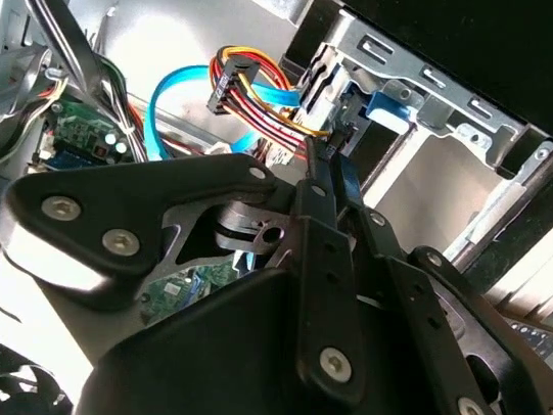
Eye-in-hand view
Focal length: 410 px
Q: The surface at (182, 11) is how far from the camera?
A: 282 millimeters.
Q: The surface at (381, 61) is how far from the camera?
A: 134 millimeters.
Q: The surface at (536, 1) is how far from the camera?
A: 119 millimeters.
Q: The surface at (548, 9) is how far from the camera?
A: 120 millimeters.
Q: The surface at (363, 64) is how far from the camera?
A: 135 millimeters.
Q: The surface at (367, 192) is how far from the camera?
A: 178 millimeters.
